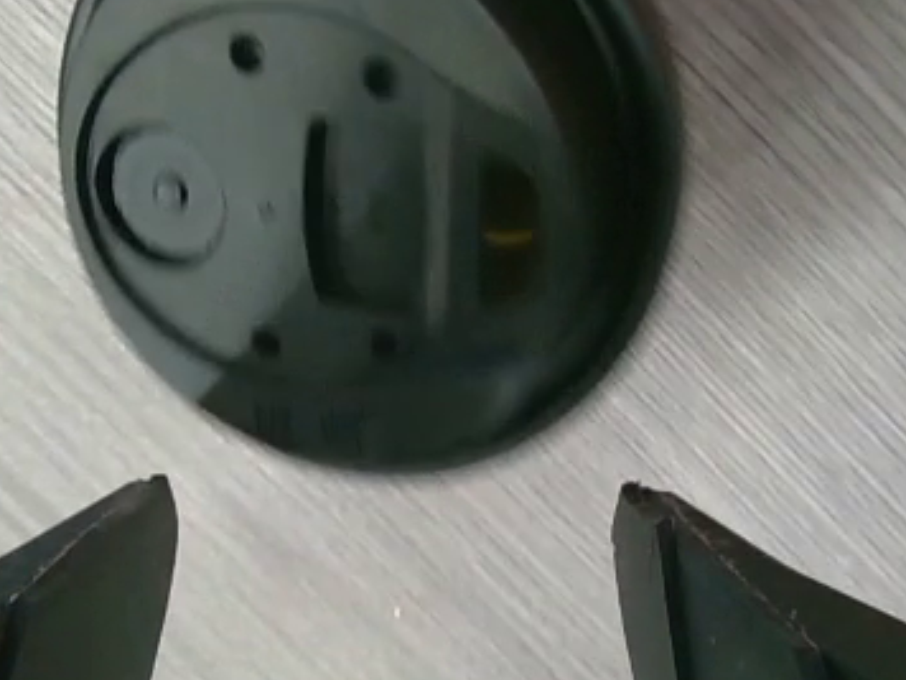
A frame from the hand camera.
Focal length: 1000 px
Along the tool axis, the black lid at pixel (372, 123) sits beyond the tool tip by 1.5 cm.
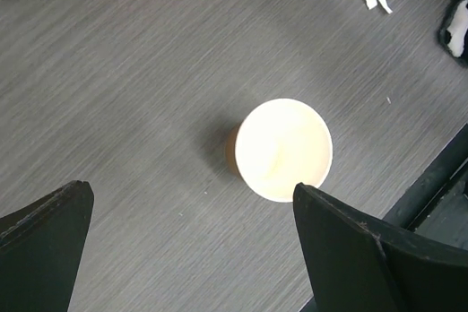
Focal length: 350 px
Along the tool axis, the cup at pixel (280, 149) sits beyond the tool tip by 10.8 cm.
